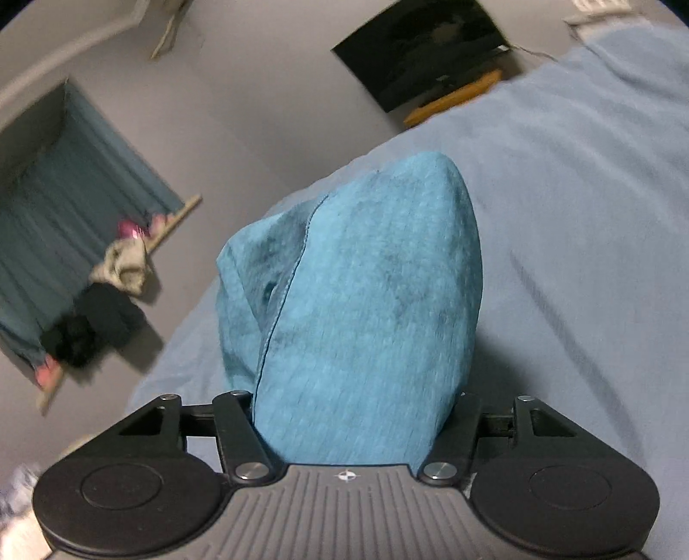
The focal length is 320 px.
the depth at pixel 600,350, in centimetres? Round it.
16 centimetres.

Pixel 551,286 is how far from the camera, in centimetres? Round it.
24 centimetres.

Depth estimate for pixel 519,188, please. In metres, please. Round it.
0.36 metres.

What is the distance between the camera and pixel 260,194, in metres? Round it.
2.24 metres.

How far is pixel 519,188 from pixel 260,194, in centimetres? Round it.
216 centimetres.

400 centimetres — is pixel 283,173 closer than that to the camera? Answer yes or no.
Yes.

